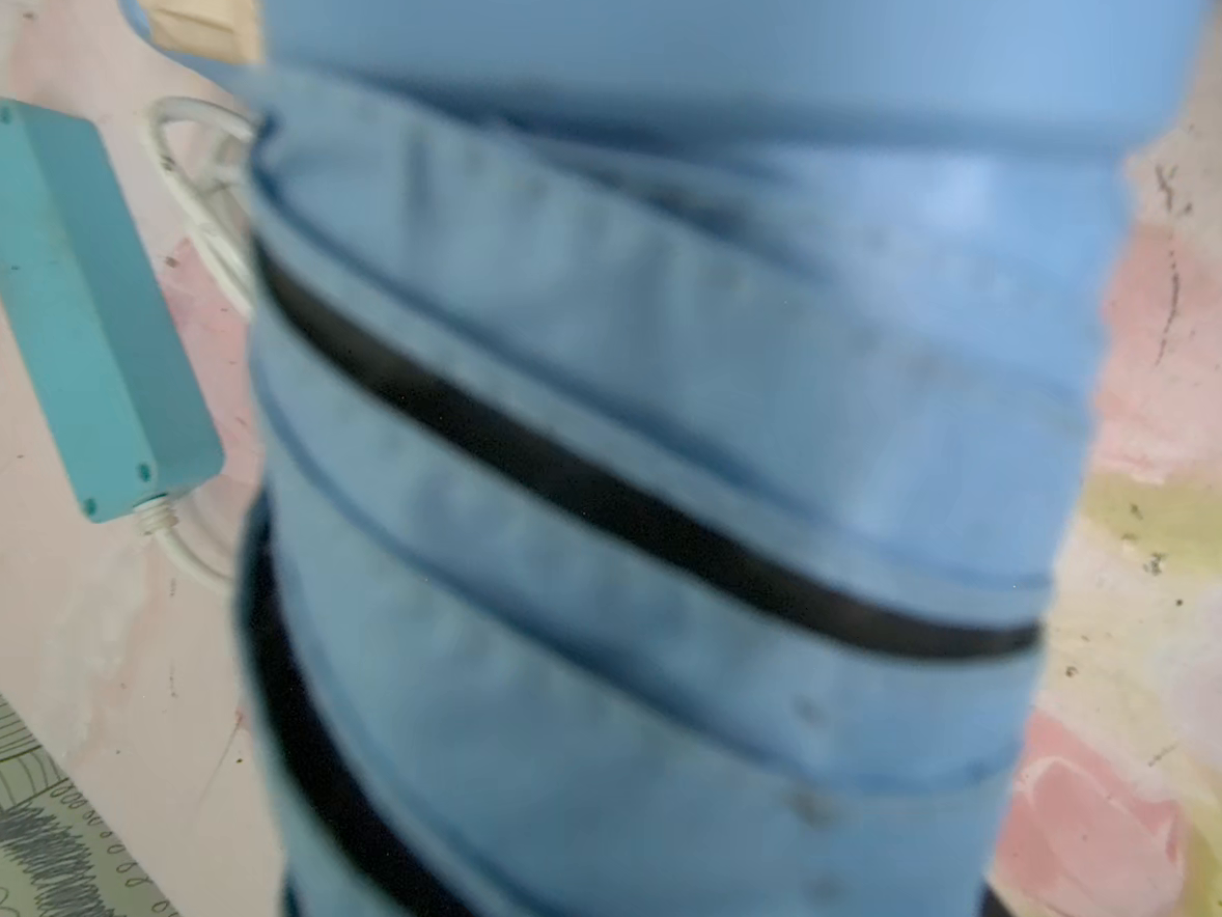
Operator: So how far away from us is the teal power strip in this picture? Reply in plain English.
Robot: Roughly 0.272 m from the viewpoint.
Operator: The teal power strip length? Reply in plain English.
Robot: Estimated 0.165 m.
